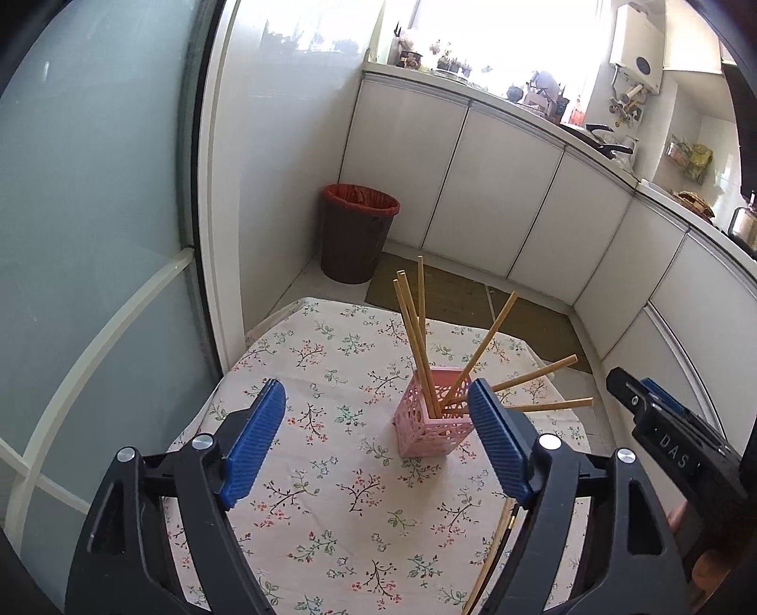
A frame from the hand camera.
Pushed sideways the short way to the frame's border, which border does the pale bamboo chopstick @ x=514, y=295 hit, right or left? Right.
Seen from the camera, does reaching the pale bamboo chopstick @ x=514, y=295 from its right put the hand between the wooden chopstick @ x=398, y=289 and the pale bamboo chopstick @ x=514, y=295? No.
